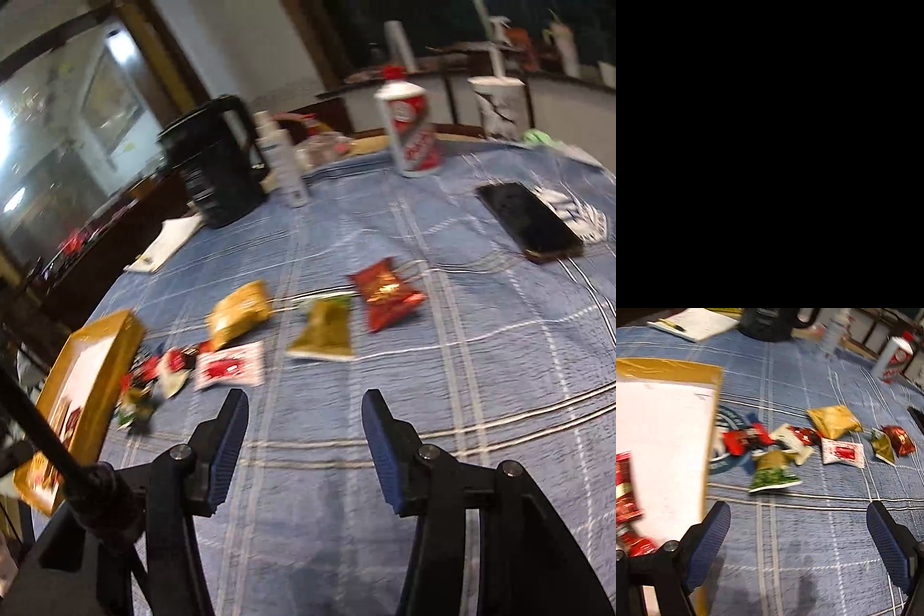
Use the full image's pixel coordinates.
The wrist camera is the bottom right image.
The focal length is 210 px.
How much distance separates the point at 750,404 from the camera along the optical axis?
0.310m

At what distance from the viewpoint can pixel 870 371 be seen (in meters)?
0.543

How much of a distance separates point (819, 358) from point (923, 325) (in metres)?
1.258

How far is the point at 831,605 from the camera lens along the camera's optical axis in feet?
0.558

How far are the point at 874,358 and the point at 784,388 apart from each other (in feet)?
2.225

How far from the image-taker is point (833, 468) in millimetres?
279

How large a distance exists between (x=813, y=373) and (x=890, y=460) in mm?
255

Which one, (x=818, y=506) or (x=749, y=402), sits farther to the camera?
(x=749, y=402)

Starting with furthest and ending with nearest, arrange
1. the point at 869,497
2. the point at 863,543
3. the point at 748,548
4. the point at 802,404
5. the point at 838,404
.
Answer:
the point at 838,404 → the point at 802,404 → the point at 869,497 → the point at 863,543 → the point at 748,548

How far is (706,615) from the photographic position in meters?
0.141

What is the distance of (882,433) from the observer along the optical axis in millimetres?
323

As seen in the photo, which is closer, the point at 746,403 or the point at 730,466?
the point at 730,466

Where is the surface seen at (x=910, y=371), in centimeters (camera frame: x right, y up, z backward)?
(104.6, 68.4, -120.1)

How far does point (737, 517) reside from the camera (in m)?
0.207

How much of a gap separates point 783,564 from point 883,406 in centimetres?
43.8

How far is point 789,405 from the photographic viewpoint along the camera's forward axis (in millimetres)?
336

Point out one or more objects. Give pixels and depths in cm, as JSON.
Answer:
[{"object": "tray", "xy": [661, 369], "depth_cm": 26.8}]

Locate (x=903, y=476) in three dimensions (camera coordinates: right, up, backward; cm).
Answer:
(22.9, -2.9, -31.0)
